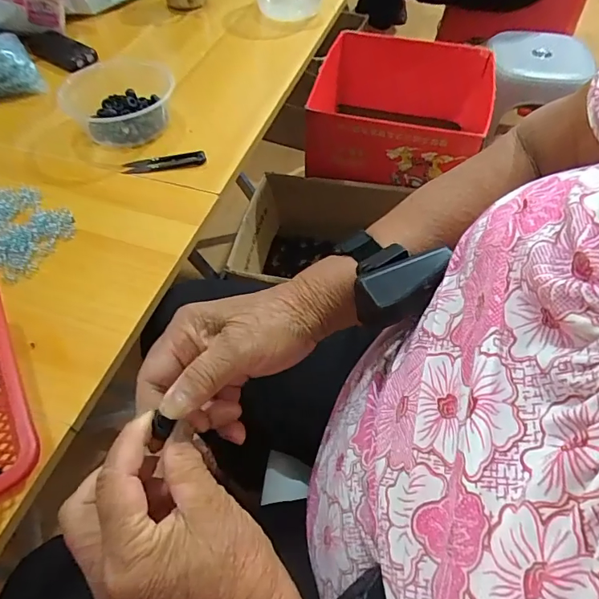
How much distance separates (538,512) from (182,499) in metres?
0.174

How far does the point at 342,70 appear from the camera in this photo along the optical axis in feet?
3.499

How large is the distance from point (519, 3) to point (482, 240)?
1460 mm

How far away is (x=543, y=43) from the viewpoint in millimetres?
1186

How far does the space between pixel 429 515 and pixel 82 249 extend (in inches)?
17.13

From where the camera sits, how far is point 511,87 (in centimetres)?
112.5

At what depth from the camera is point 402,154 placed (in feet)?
2.989

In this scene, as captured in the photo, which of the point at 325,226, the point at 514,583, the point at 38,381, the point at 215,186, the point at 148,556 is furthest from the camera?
the point at 325,226

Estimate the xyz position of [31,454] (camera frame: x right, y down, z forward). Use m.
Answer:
(-0.175, 0.102, 0.294)

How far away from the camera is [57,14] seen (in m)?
0.714

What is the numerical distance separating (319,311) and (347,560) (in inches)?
5.92

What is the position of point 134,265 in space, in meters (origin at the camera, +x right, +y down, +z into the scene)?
(-0.173, -0.036, 0.473)

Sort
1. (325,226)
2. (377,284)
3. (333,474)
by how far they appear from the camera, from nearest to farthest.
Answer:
(377,284) < (333,474) < (325,226)

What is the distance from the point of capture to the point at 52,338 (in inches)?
16.67

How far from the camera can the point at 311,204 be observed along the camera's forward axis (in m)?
1.013

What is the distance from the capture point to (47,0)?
691 mm

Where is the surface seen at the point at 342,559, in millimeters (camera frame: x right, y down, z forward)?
(26, 157, 272)

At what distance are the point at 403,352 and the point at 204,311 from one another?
0.411 ft

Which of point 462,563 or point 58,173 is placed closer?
point 462,563

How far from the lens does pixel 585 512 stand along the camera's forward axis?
13.0 centimetres

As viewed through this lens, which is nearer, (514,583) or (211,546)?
(514,583)

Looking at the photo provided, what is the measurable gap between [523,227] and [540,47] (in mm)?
1271

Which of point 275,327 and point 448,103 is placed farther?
point 448,103
